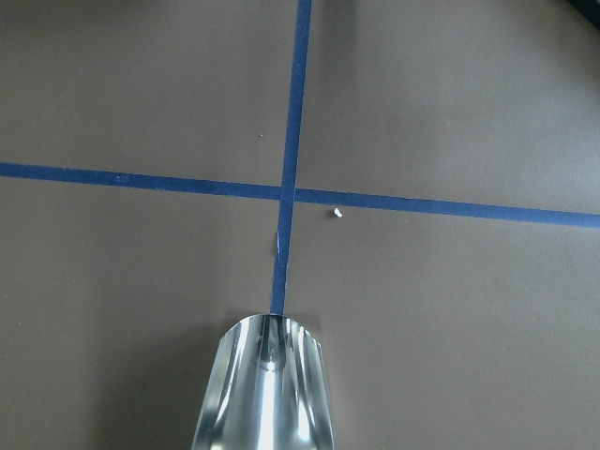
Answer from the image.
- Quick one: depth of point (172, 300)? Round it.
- 32 centimeters
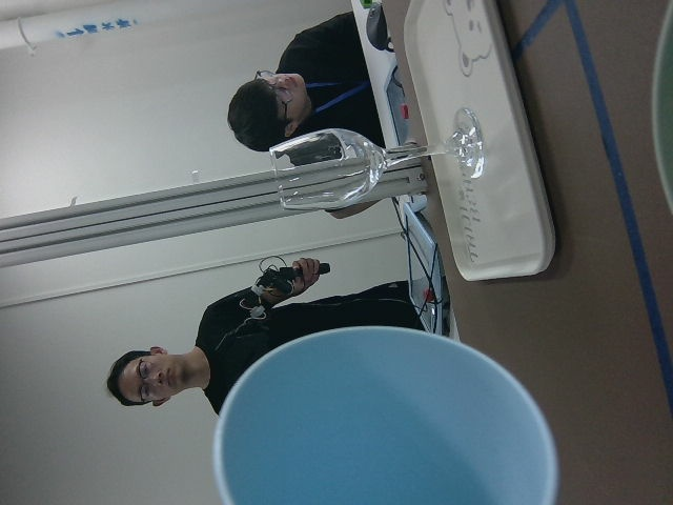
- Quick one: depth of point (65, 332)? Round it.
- 244 centimeters
